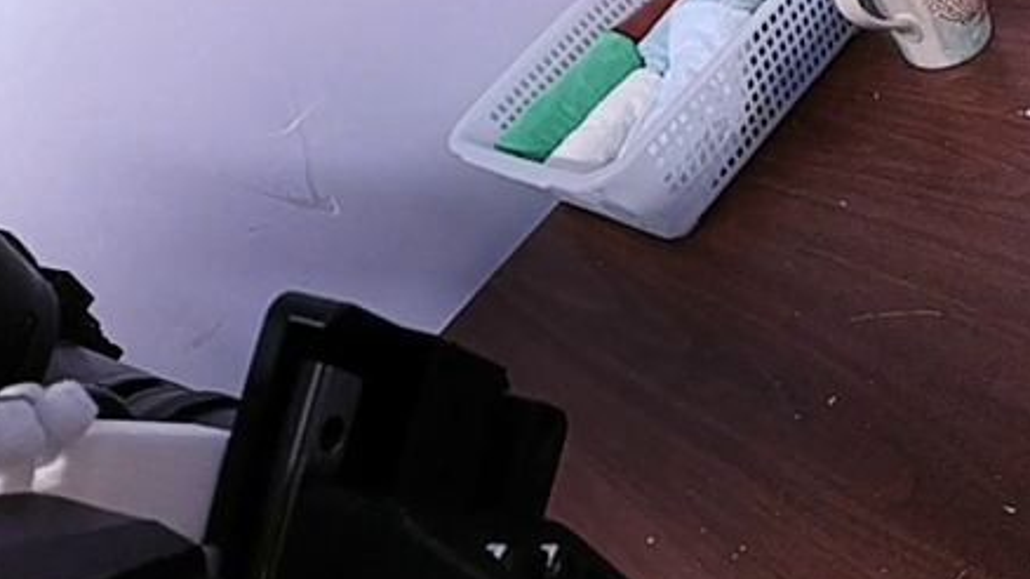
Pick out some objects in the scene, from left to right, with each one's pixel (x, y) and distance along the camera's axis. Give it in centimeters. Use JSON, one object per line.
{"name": "green rolled towel", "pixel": [558, 111], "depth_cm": 65.9}
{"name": "white rolled towel", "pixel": [596, 142], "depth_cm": 62.8}
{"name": "light blue towel", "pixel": [699, 29], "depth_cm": 53.9}

